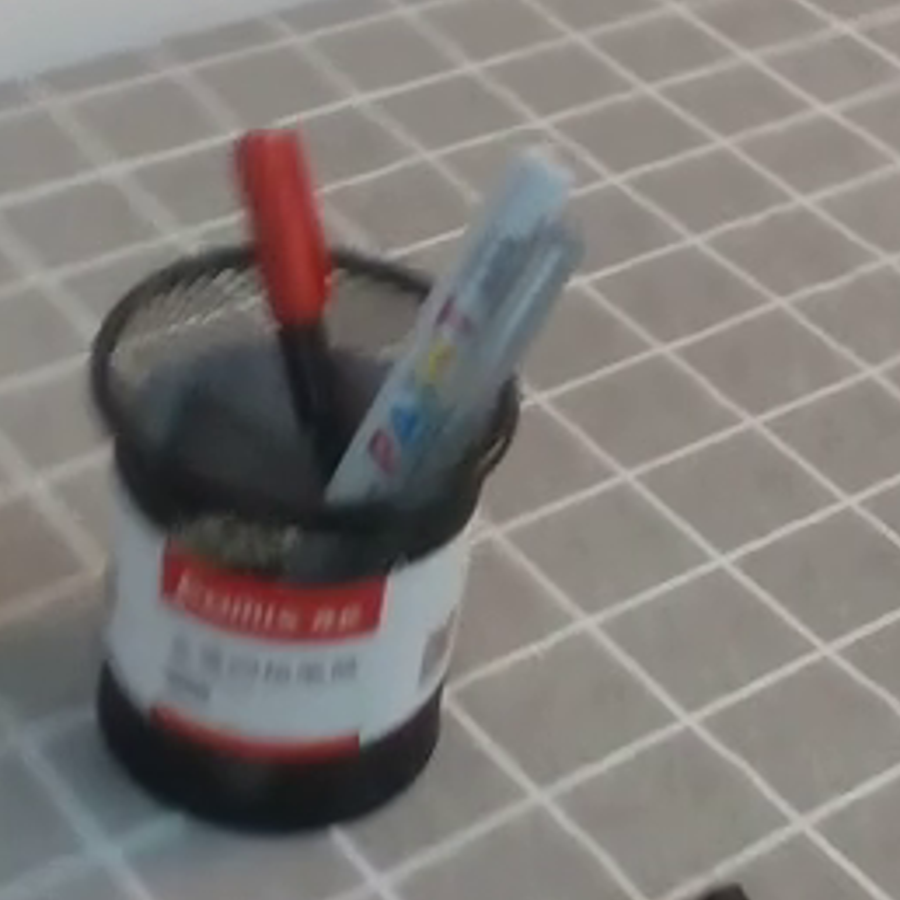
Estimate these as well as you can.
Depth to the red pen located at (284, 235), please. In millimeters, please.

450 millimeters

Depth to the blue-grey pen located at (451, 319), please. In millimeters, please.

435 millimeters

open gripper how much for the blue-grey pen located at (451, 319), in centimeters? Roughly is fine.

2 centimeters

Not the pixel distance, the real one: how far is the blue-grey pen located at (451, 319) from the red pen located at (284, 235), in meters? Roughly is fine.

0.04 meters

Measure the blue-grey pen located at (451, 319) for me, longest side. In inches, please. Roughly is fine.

3 inches

